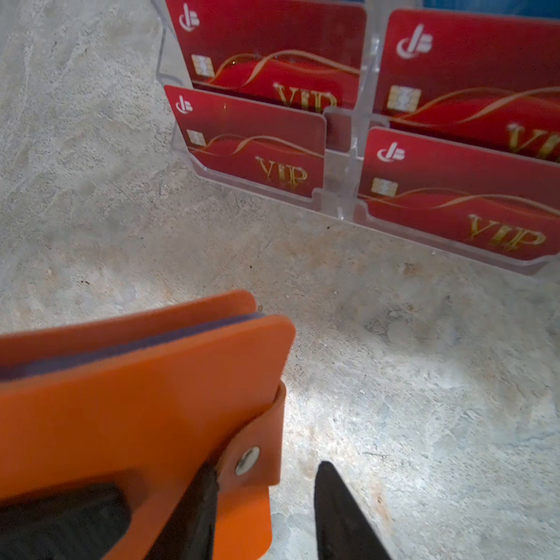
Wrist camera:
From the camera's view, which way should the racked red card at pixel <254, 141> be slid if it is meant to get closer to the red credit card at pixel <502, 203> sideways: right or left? right
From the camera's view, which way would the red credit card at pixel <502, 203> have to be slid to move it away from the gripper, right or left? right
